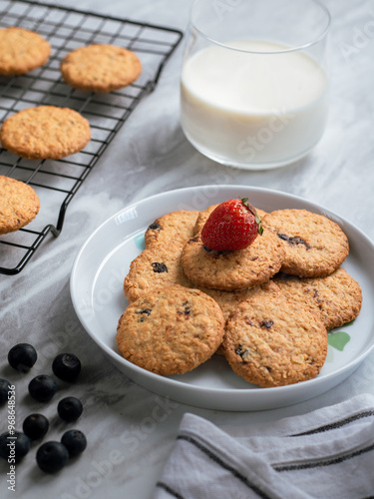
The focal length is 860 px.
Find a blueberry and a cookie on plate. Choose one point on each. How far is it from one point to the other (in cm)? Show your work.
Blueberry: pixel (52, 456), depth ≈ 42.7 cm
Cookie on plate: pixel (171, 330), depth ≈ 45.4 cm
Offset in the image plane ≈ 8.3 cm
Depth offset = 45.4 - 42.7 = 2.7 cm
Straight-line distance = sqrt(offset in the image plane^2 + depth offset^2) = sqrt(8.3^2 + 2.7^2) = 8.7 cm
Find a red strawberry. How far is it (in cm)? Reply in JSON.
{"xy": [231, 226], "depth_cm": 47.6}
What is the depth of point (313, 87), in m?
0.59
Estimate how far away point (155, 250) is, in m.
0.51
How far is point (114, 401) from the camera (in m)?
0.46
